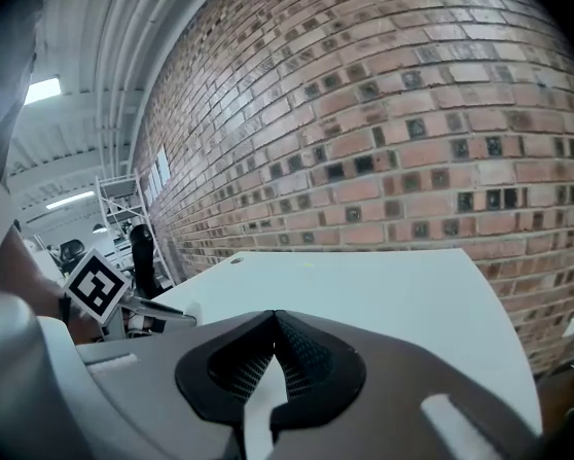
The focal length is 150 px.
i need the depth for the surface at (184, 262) The z-distance from the camera to the surface at (184, 262) is 53.0 in.
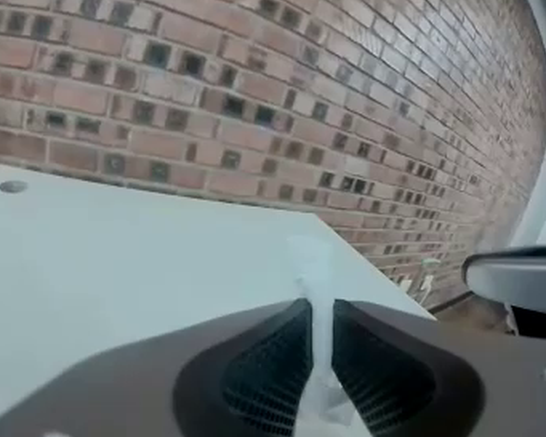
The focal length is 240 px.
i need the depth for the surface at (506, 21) The z-distance from the camera to the surface at (506, 21) is 25.4 in.
